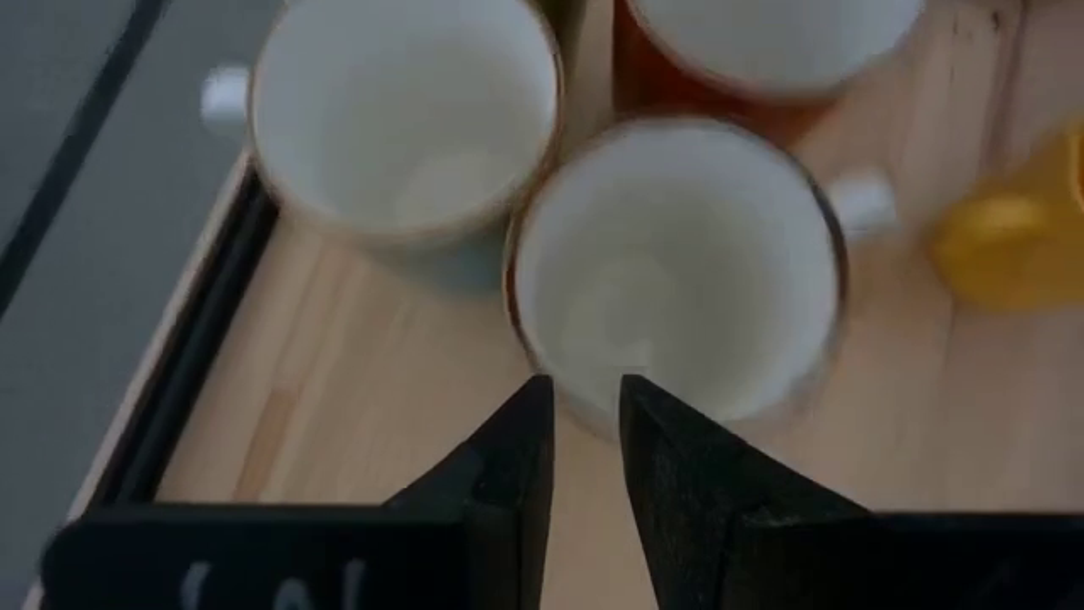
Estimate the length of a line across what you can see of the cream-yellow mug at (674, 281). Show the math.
True size ~ 9.2 cm
Opposite edges: (512, 229), (835, 334)
Size in the image = sqrt((835 - 512)**2 + (334 - 229)**2) = 340 px
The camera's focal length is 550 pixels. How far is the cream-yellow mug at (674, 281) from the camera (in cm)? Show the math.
Distance from the camera = focal length * true size / size in the image = 550 * 9.2 / 340 = 14.9 cm
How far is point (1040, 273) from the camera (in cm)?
24.8
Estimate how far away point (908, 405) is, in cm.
29.7
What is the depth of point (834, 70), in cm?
15.8
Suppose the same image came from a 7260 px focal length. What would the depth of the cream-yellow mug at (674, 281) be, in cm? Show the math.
Distance from the camera = focal length * true size / size in the image = 7260 * 9.2 / 340 = 196.4 cm
